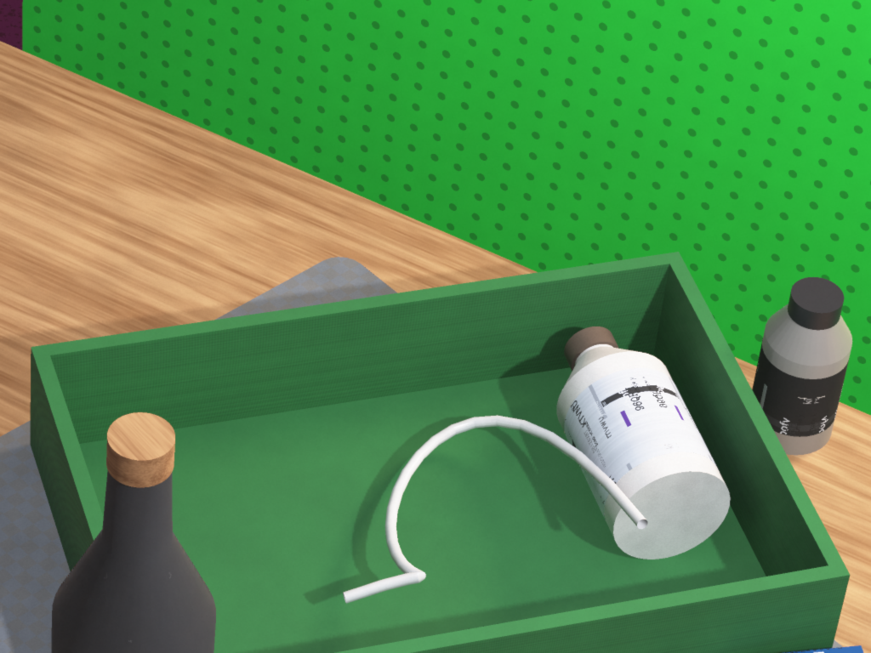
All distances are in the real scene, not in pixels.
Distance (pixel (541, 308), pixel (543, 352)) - 0.04 m
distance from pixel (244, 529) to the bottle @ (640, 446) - 0.22 m
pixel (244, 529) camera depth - 1.89 m
